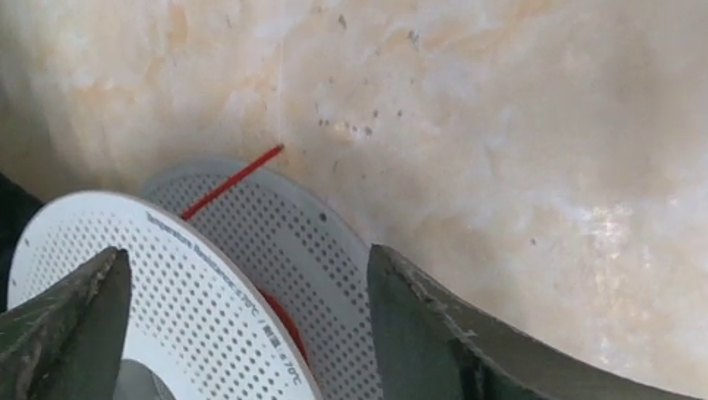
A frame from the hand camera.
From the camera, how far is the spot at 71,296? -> 10.1 cm
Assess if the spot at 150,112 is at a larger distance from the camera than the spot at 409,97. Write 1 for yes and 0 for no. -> 1
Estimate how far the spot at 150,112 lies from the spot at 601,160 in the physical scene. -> 20.5 cm
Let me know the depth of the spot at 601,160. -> 20.7 cm
